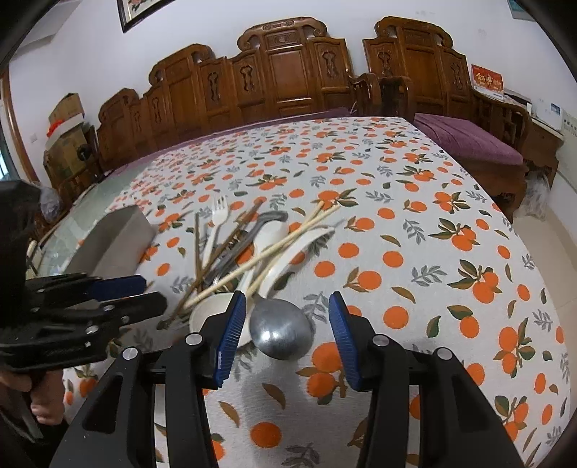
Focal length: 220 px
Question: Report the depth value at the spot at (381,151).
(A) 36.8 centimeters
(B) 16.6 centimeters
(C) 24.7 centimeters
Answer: A

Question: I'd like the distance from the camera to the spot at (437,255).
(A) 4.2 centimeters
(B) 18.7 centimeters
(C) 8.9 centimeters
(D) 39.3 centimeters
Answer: B

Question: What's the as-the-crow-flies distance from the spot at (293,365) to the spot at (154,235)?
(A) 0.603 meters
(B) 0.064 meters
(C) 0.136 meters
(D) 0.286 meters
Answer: D

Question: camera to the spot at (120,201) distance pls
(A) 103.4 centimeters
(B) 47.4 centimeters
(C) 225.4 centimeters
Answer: B

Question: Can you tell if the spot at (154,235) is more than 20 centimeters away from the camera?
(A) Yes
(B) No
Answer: A

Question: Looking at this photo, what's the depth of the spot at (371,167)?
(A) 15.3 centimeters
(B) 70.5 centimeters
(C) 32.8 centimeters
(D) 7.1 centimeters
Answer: C

